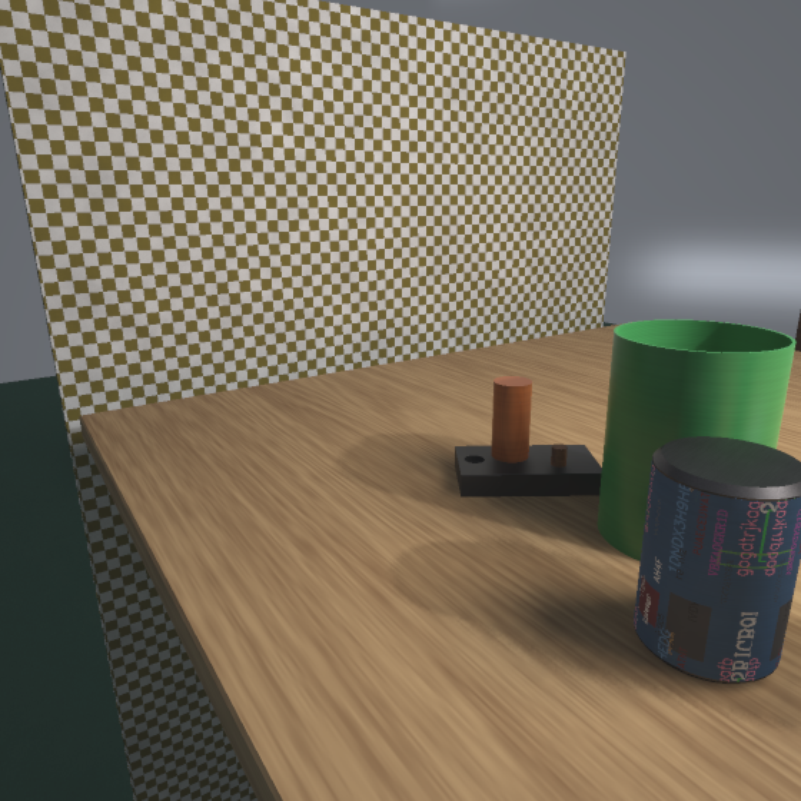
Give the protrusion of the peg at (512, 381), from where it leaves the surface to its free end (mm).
69mm
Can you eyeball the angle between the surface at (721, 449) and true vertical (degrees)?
90 degrees
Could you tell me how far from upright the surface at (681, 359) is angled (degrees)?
0 degrees
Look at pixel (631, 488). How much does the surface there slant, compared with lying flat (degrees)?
90 degrees
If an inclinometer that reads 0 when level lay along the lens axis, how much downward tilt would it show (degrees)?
18 degrees
